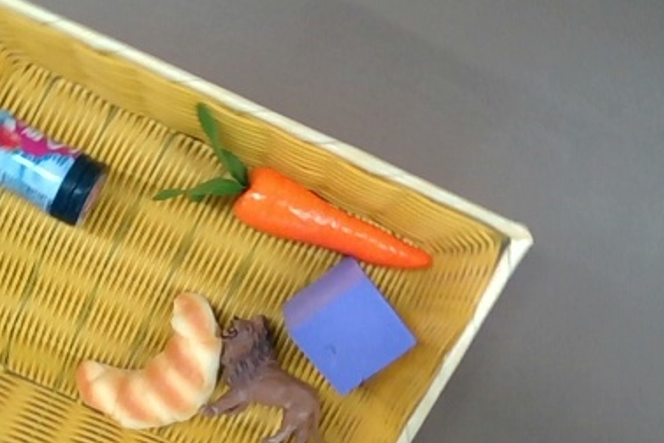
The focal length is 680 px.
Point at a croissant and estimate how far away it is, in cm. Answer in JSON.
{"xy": [160, 392], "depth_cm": 47.8}
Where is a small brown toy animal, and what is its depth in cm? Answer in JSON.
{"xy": [253, 375], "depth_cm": 48.0}
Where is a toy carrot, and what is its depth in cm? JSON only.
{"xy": [273, 206], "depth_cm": 44.5}
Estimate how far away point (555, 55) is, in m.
0.452
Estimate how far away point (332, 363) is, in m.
0.444
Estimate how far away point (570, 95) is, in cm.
45.8
